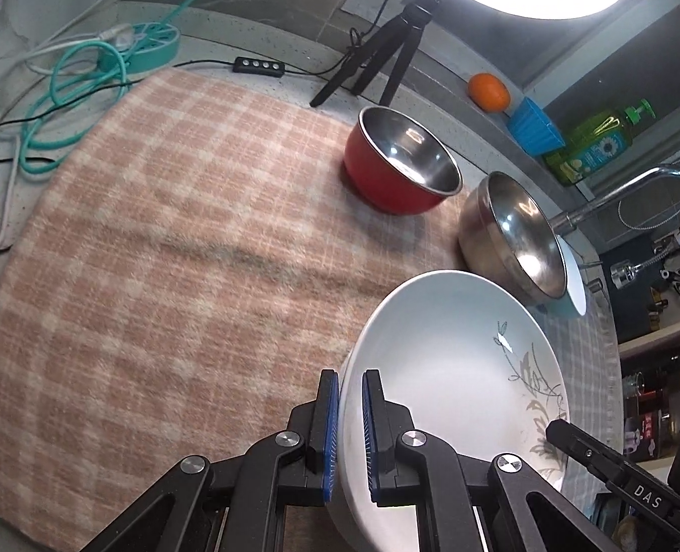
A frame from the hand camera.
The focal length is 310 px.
distance from pixel (457, 406) to pixel (230, 64) (inches)?
Answer:
17.2 inches
distance from pixel (150, 454) to pixel (536, 99) (inches)?
Answer:
29.7 inches
distance from pixel (386, 154) to pixel (385, 358) (inches)?
Answer:
8.4 inches
